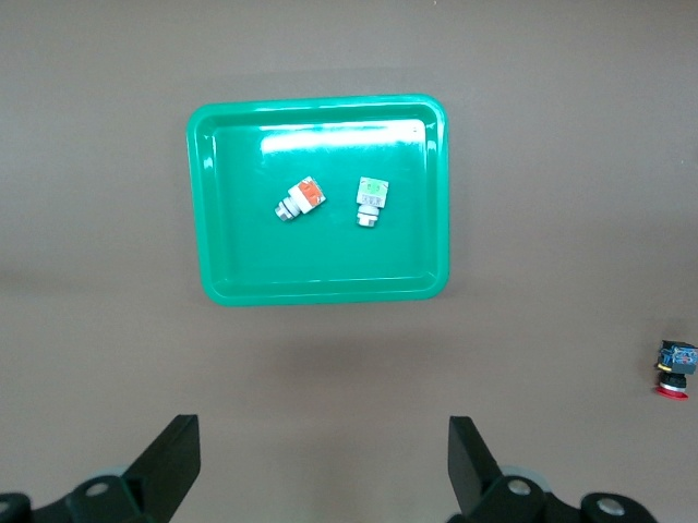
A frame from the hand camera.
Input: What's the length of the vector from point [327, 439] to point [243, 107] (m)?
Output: 0.480 metres
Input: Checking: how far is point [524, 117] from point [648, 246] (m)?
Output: 0.249 metres
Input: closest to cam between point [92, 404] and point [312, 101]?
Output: Point [312, 101]
